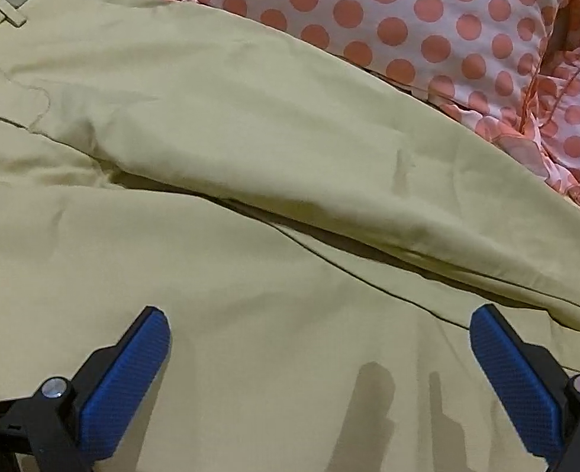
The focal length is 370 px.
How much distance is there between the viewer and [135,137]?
147 mm

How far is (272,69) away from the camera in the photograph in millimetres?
260

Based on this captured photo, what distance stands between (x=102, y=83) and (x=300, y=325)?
0.595ft

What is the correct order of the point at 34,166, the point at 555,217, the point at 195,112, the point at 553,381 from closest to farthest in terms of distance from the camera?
the point at 553,381 → the point at 34,166 → the point at 195,112 → the point at 555,217

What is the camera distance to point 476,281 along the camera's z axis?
0.560 feet

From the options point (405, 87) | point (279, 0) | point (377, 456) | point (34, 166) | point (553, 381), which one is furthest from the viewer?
point (405, 87)

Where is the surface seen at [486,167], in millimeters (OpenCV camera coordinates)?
(150, -51, 245)

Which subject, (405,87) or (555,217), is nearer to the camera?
(555,217)

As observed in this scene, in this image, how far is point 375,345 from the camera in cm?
14.0

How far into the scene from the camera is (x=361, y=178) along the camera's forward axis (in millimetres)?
186

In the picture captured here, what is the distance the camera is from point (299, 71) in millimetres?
271

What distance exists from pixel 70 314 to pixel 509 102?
408 millimetres

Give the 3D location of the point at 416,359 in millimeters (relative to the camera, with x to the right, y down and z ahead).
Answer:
(52, 53, 141)

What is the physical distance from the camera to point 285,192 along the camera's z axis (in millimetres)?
152

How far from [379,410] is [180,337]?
7.7 centimetres

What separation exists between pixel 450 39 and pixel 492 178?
0.488 feet

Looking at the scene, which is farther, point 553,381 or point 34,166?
point 34,166

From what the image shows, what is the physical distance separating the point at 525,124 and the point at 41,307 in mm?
431

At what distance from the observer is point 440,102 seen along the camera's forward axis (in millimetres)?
321

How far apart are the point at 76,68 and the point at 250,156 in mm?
138

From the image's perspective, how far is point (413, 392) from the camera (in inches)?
5.12

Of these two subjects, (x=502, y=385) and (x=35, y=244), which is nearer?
(x=502, y=385)

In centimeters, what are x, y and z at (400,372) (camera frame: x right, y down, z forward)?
(4.3, 5.6, 13.5)
